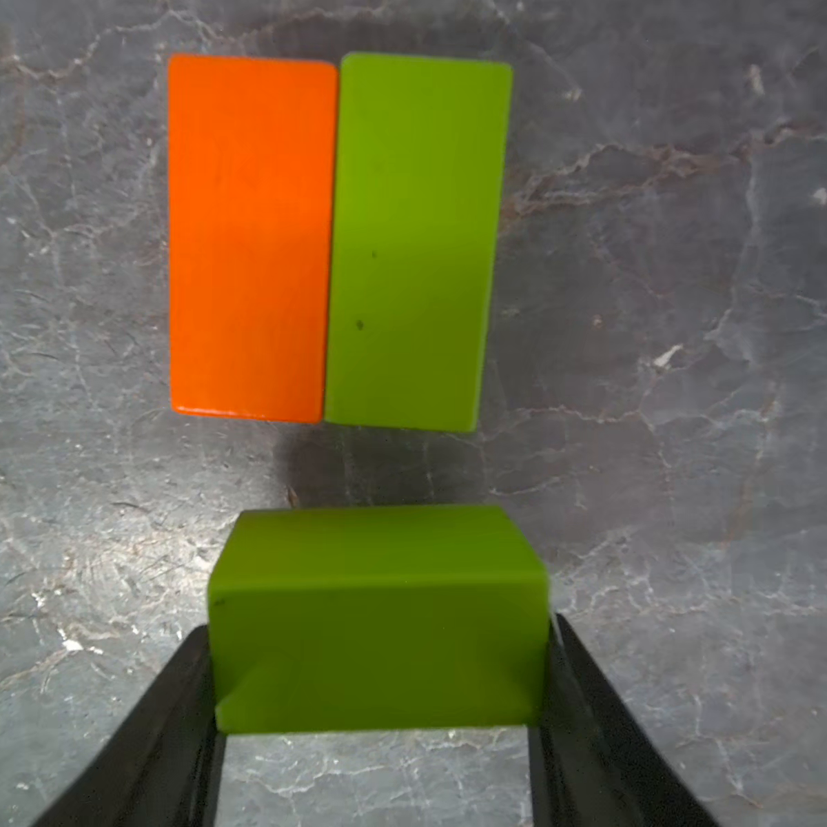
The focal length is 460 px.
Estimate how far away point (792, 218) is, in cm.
11.3
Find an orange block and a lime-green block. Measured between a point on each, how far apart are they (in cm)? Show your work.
Orange block: pixel (253, 110), depth ≈ 8.3 cm
Lime-green block: pixel (382, 613), depth ≈ 8.1 cm
Difference in the image plane ≈ 8.6 cm
Depth difference = 8.3 − 8.1 = 0.2 cm
Total distance = √(difference in the image plane² + depth difference²) = √(8.6² + 0.2²) = 8.6 cm
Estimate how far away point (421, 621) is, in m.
0.082
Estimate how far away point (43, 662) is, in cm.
13.4
